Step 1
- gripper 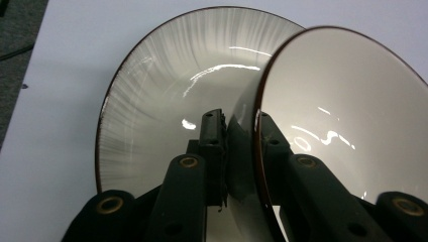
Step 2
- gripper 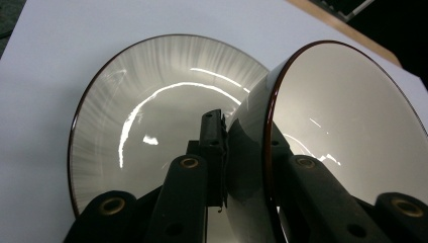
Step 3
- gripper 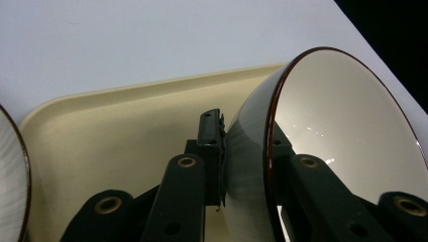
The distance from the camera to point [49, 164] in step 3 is five inches.
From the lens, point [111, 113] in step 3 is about seven inches away.
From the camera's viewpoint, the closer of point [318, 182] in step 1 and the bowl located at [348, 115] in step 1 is point [318, 182] in step 1.
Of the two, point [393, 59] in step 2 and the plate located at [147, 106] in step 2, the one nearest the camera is the plate located at [147, 106] in step 2.
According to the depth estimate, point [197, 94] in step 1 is six inches from the camera.
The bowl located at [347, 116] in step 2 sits six inches from the camera.
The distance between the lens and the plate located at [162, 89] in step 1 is five inches.
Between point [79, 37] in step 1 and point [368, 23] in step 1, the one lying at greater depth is point [368, 23] in step 1.
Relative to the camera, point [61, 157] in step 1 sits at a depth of four inches.
